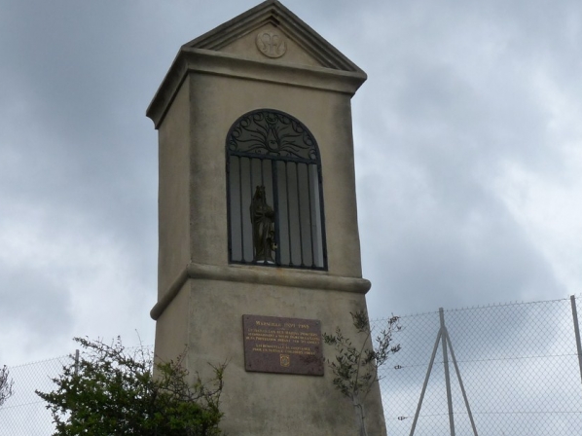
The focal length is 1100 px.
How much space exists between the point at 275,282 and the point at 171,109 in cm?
245

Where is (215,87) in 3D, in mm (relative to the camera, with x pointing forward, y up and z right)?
(11325, 1346, -776)

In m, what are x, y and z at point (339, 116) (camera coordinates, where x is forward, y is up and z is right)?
(11.83, 1.09, 0.52)

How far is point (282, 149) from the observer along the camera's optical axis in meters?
11.5

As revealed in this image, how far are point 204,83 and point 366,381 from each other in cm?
344

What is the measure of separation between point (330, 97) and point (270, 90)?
2.29 feet

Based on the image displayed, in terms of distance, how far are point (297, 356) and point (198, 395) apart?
1175 millimetres

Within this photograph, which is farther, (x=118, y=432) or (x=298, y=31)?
(x=298, y=31)

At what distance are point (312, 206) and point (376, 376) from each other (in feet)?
6.45

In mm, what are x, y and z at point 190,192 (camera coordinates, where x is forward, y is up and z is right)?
(10792, 253, -987)

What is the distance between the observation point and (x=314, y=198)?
1156cm

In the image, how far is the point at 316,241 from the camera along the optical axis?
11.4 metres

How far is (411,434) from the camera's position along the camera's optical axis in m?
10.9

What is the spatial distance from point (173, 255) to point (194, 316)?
1052 mm

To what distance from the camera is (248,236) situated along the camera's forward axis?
11.4 metres

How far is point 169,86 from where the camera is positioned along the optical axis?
11.8 meters

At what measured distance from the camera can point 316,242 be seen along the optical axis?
11.4m

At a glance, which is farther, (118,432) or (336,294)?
(336,294)

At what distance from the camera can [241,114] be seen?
11329mm

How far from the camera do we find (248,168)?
11.5m
